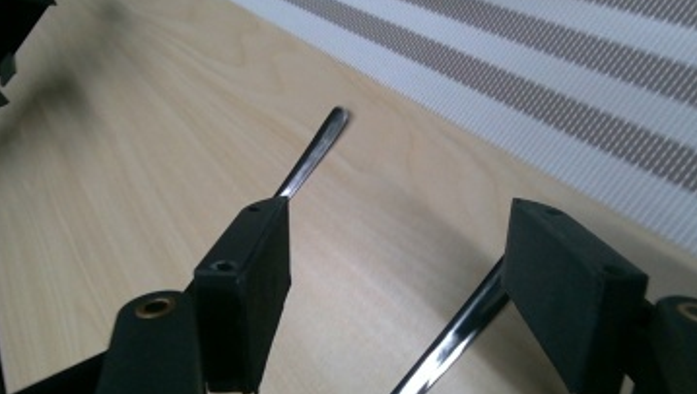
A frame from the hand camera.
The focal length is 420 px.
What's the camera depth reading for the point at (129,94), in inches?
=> Roughly 11.5 in from the viewpoint.
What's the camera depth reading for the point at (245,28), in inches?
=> Roughly 9.7 in from the viewpoint.
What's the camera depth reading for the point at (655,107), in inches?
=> Roughly 4.8 in from the viewpoint.
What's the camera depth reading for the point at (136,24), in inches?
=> Roughly 12.8 in from the viewpoint.
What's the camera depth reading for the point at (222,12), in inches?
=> Roughly 10.5 in from the viewpoint.
